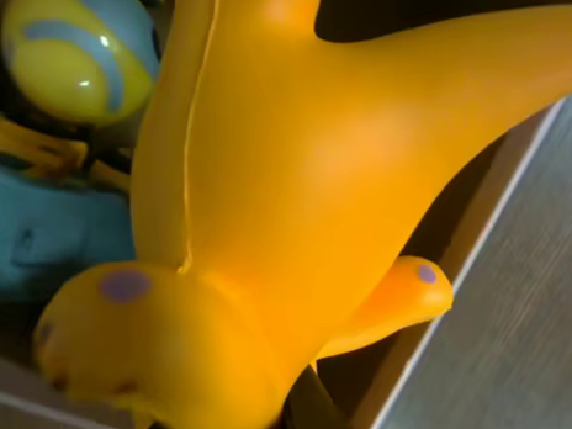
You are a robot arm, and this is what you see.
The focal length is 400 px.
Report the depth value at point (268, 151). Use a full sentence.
The distance between the camera and point (268, 151) comes out to 0.066 m.
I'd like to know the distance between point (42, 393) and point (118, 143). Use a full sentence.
The vector from point (42, 393) to point (118, 143) has a length of 0.107 m.
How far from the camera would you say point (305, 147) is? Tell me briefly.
Along the camera's viewing axis, point (305, 147) is 0.067 m out.
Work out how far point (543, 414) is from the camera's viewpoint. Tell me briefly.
In camera coordinates, point (543, 414) has a depth of 0.258 m.
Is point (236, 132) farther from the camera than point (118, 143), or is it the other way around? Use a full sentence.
Of point (236, 132) and point (118, 143), the more remote from the camera is point (118, 143).
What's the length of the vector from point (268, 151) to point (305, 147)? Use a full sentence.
Measured in 3D, the distance from point (268, 151) to point (305, 147) is 0.006 m.
